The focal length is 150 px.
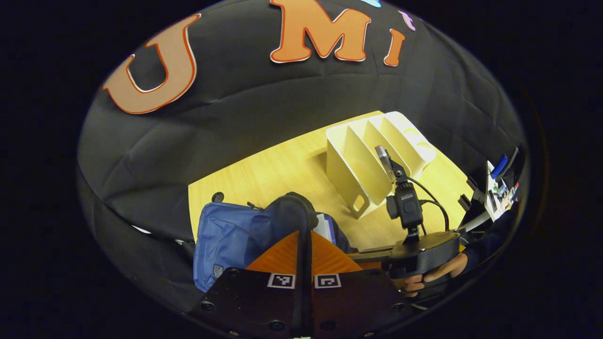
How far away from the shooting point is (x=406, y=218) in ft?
0.549

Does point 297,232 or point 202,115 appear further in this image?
point 202,115

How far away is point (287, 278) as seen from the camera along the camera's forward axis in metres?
0.063

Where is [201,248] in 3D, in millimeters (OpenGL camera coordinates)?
(-243, -212, -264)

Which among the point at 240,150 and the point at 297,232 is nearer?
the point at 297,232

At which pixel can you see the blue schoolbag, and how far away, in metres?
(226, 233), 0.299 metres

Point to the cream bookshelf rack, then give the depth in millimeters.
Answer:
(372, 155), 366 millimeters

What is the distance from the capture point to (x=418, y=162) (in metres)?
0.384

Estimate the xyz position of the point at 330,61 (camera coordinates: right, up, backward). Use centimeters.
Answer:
(9.4, 40.3, -35.1)

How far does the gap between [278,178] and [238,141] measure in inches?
8.30

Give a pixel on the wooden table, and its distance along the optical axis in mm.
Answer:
(287, 170), 557 mm

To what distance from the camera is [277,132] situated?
0.558m

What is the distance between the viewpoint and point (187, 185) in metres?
0.521

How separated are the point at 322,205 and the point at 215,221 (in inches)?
12.48

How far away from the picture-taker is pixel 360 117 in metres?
0.696

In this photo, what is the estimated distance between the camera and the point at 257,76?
1.018 feet

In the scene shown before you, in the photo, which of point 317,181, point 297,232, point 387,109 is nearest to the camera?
point 297,232

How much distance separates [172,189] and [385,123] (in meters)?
0.886

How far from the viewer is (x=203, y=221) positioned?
1.017 ft

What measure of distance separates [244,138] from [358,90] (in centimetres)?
51.7
